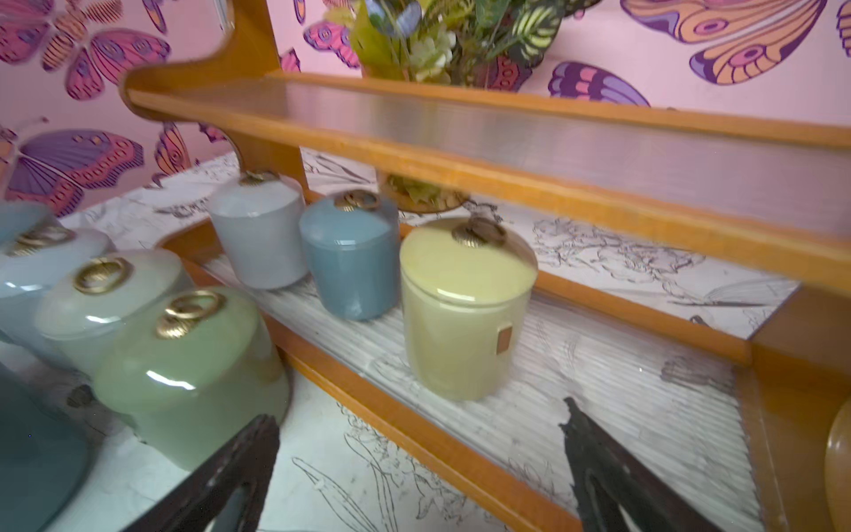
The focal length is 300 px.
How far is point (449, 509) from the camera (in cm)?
16.5
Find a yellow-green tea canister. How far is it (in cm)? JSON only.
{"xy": [468, 263], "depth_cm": 16.0}
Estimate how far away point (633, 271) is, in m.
0.317
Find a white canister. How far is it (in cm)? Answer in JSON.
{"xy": [258, 205], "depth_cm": 23.6}
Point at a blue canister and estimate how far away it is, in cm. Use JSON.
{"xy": [350, 224], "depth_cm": 21.2}
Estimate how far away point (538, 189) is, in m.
0.104
